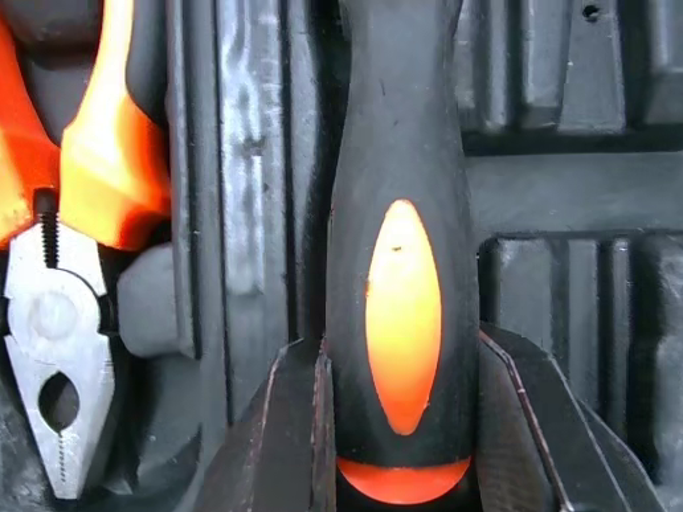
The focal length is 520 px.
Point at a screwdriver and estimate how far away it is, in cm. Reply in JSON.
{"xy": [401, 259], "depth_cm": 8.0}
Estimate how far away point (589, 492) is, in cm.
5.8
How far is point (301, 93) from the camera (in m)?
0.098
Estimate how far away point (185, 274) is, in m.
0.099
